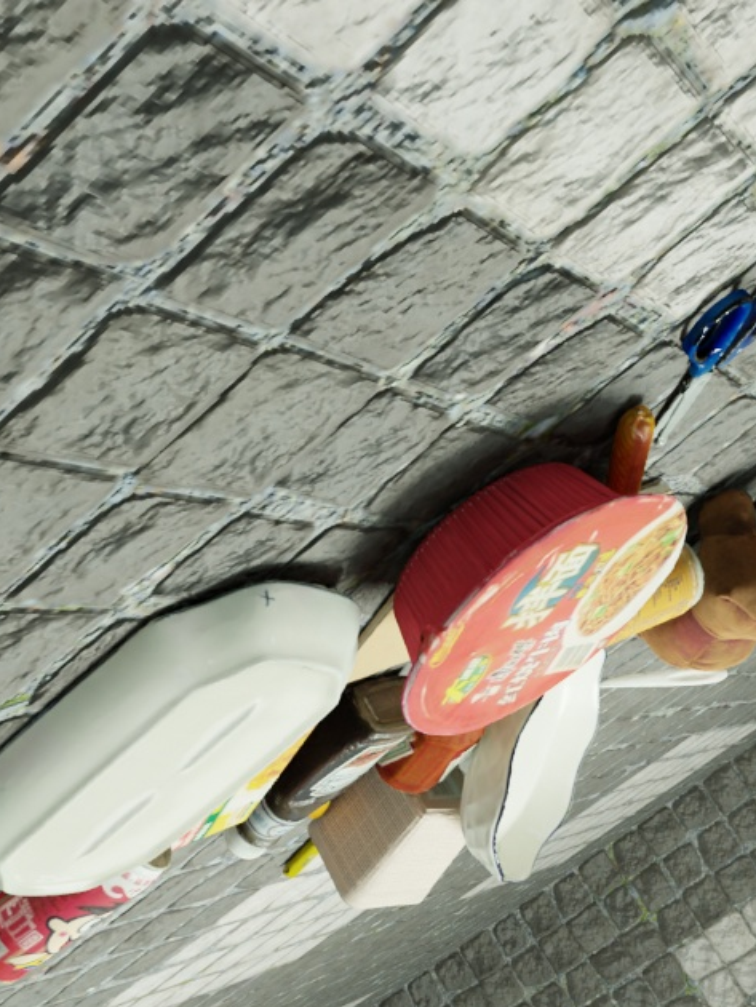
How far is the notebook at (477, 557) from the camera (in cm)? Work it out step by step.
Edges: (350, 677), (660, 496)
Actual span ~ 23.0 cm
Span in the image = sqrt((660 - 350)**2 + (677 - 496)**2) = 359 px
Focal length ~ 1470 px
Distance = focal length * actual span / span in the image = 1470 * 23.0 / 359 = 94.2 cm
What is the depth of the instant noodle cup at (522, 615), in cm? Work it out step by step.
Edges: (413, 729), (675, 496)
Actual span ~ 19.6 cm
Span in the image = sqrt((675 - 413)**2 + (729 - 496)**2) = 351 px
Distance = focal length * actual span / span in the image = 1470 * 19.6 / 351 = 82.1 cm
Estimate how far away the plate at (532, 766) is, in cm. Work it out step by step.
Edges: (598, 652), (517, 882)
Actual span ~ 19.1 cm
Span in the image = sqrt((598 - 517)**2 + (882 - 652)**2) = 244 px
Distance = focal length * actual span / span in the image = 1470 * 19.1 / 244 = 115.1 cm
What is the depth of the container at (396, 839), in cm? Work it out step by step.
Edges: (310, 840), (464, 840)
Actual span ~ 12.5 cm
Span in the image = 464 - 310 = 154 px
Distance = focal length * actual span / span in the image = 1470 * 12.5 / 154 = 119.3 cm
